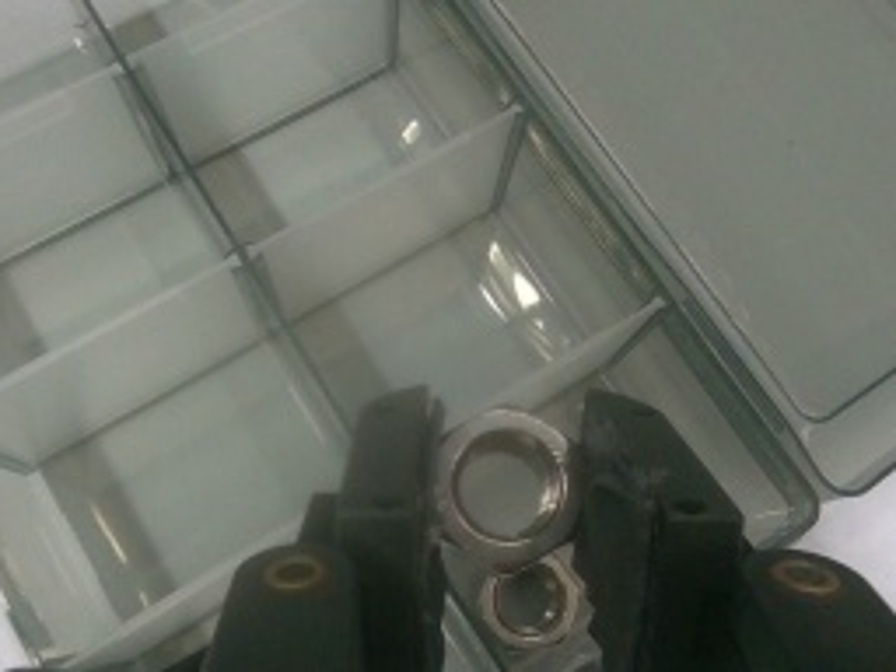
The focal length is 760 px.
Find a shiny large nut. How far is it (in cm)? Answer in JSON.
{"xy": [505, 432], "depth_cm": 9.2}
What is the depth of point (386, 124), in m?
0.19
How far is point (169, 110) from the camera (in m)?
0.17
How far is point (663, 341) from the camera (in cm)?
18.0
